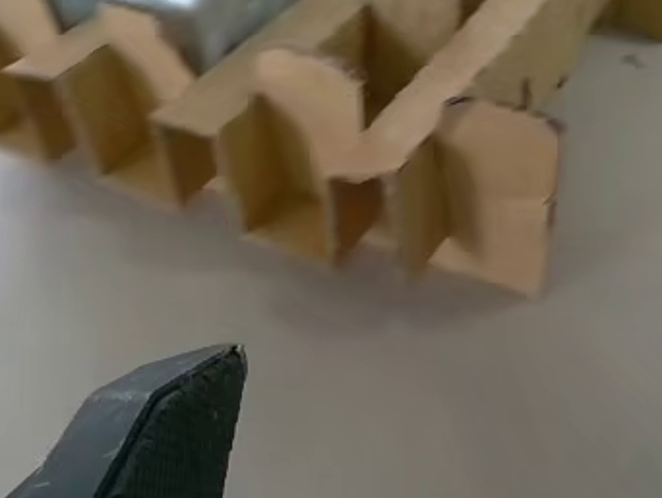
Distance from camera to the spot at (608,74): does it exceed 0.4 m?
nope
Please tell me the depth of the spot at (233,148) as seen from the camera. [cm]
17.9 cm
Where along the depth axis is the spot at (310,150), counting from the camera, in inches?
7.3 in
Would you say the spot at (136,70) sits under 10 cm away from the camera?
nope
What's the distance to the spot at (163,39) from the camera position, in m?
0.185 m
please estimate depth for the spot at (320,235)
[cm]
19.0 cm
